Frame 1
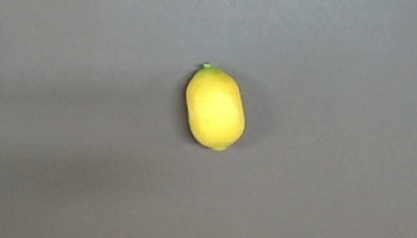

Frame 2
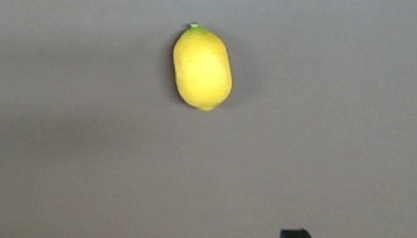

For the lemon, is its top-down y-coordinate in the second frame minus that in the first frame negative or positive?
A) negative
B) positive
A) negative

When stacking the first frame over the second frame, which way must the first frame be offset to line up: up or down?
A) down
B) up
B) up

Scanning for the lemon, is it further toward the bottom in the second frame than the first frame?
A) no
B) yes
A) no

